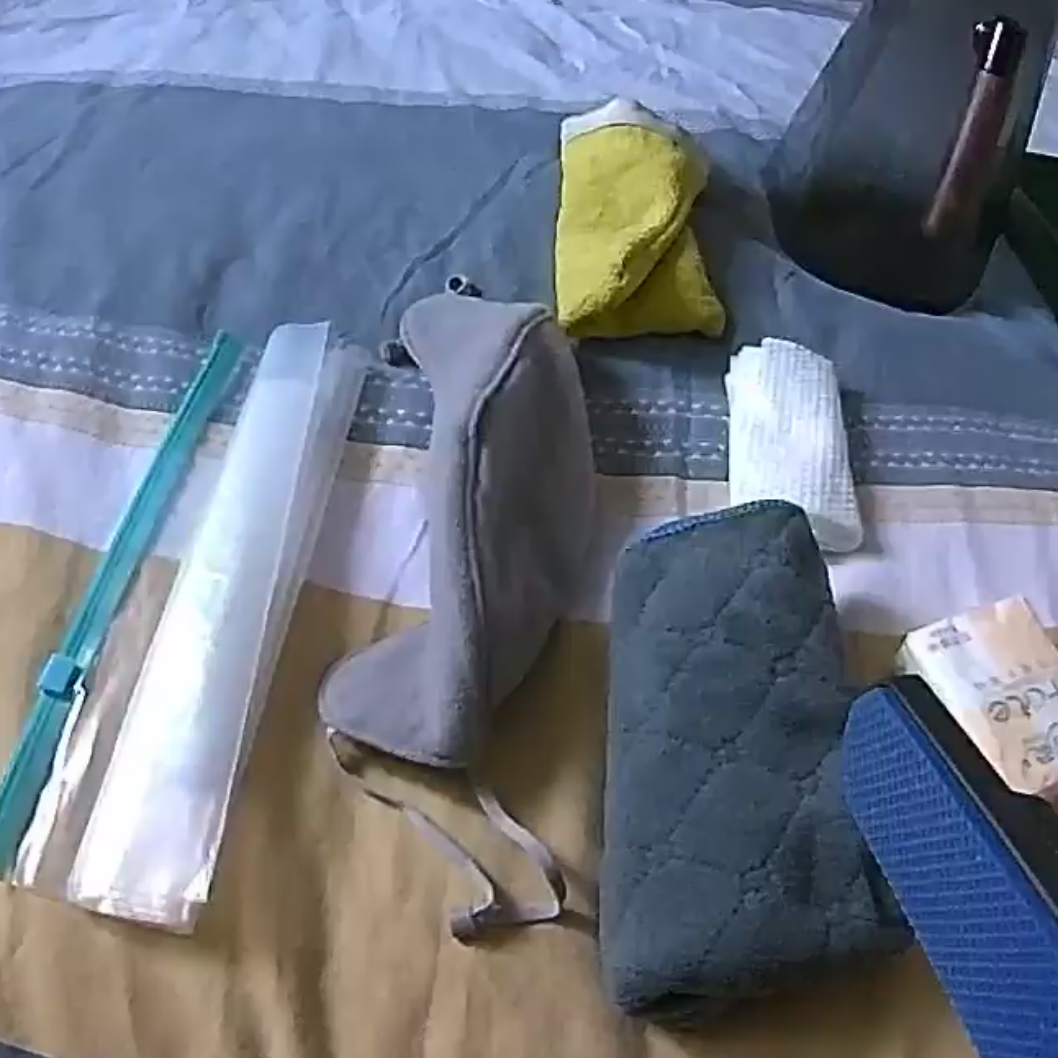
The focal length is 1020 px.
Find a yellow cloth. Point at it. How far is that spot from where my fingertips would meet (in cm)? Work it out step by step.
Where the fingertips would meet: at (407, 670), depth ≈ 13.1 cm
Yellow cloth: at (634, 238), depth ≈ 45.6 cm
Forward = object depth - fingertip depth = 45.6 - 13.1 = 32.5 cm
Right of the fingertips ≈ 10.3 cm
Down from the fingertips ≈ -11.1 cm
Distance = √(forward² + right² + down²) = √(32.5² + 10.3² + (-11.1)²) = 35.9 cm
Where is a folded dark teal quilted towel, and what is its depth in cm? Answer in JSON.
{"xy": [732, 770], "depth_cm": 24.9}
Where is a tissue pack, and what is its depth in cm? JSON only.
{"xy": [1011, 696], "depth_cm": 26.8}
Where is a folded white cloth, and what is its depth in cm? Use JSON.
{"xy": [793, 443], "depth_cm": 37.1}
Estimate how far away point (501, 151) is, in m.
0.588
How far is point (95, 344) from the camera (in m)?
0.436
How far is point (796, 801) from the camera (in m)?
0.240
